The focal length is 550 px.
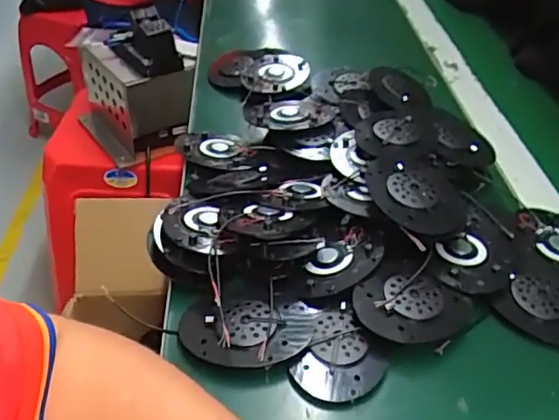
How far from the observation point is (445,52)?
2.294ft

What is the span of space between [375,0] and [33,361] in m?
0.790

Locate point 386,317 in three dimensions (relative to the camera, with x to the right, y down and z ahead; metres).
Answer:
(0.070, 0.070, 0.357)

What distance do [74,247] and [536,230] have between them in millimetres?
768

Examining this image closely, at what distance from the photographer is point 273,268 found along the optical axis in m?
0.389

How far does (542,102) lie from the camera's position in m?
0.819

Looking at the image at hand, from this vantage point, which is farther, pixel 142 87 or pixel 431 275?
pixel 142 87

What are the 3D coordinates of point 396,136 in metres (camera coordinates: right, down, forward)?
(0.101, -0.063, 0.470)

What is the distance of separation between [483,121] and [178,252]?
1.271 ft

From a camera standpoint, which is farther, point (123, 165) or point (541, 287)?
point (123, 165)

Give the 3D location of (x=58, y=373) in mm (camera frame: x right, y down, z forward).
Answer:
(-114, 84, 281)

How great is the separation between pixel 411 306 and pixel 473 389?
62 millimetres

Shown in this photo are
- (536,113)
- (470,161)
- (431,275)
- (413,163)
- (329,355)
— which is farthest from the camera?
(536,113)

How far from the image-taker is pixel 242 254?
1.256 ft

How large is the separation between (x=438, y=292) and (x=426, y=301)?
0.047ft

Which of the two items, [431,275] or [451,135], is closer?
[431,275]

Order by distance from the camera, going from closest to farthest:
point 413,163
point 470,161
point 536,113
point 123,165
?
point 413,163 → point 470,161 → point 536,113 → point 123,165

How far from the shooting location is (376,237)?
1.331 ft

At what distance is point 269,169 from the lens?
47.1 cm

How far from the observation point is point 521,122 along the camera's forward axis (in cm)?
84.4

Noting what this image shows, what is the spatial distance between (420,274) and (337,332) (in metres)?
0.074

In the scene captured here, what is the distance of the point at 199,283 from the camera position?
1.250 feet

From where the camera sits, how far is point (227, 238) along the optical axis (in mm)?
383
